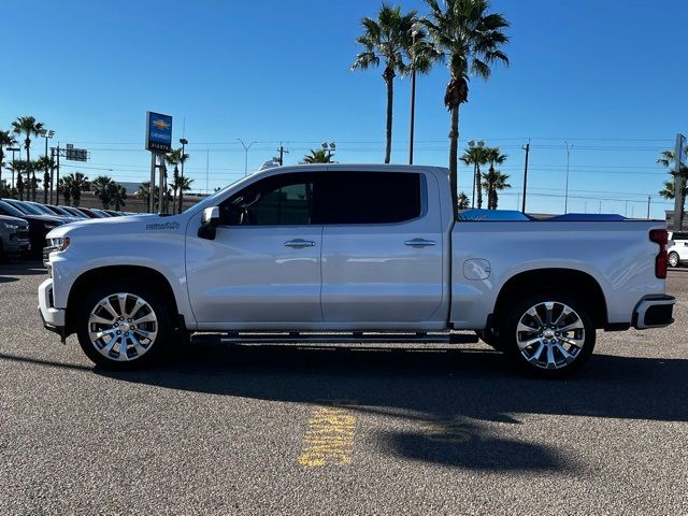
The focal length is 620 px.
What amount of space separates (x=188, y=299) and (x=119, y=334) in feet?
2.48

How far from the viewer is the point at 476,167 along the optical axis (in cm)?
6719

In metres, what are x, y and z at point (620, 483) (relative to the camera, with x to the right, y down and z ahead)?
(1.62, 1.32, 3.63)

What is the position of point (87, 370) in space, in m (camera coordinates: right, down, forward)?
(-2.45, 1.07, 5.93)

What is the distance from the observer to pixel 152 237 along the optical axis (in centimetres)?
582

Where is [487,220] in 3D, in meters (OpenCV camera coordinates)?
(1.39, -0.36, 6.01)

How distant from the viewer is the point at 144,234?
582 centimetres

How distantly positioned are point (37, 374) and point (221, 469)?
290 cm

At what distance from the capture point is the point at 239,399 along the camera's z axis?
5180 millimetres

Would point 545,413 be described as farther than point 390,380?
No

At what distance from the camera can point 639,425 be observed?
4.68 m

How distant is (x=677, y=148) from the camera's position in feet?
152

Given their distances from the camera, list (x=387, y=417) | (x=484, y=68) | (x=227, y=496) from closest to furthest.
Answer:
(x=227, y=496) → (x=387, y=417) → (x=484, y=68)

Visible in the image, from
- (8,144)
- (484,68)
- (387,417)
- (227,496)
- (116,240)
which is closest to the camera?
(227,496)

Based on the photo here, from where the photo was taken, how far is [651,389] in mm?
5688

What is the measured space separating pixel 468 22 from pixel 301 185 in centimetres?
2323

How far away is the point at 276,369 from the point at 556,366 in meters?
2.72

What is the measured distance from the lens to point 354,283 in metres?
5.76

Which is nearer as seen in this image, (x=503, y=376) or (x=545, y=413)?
(x=545, y=413)

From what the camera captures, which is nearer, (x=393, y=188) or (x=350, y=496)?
(x=350, y=496)

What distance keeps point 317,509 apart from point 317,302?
8.73 ft

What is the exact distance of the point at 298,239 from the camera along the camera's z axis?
18.9ft

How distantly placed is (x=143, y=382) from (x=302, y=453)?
2226 mm
